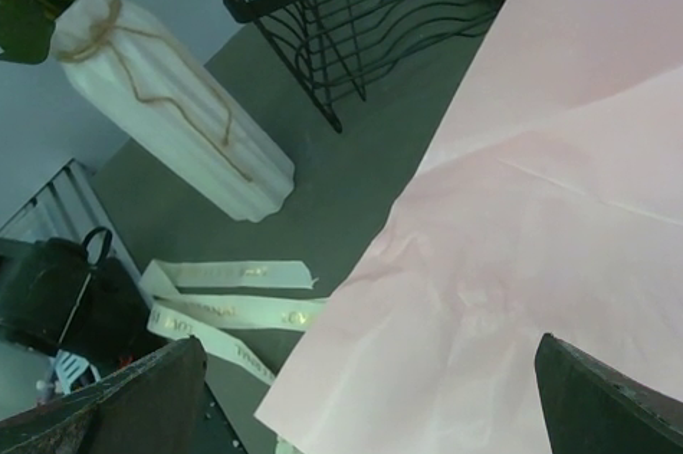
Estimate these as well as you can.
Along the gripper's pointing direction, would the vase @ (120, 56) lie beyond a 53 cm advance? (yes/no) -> No
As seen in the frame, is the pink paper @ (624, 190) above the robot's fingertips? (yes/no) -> Yes
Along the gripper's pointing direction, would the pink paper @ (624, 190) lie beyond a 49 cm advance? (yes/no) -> No
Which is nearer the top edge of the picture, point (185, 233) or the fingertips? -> Point (185, 233)
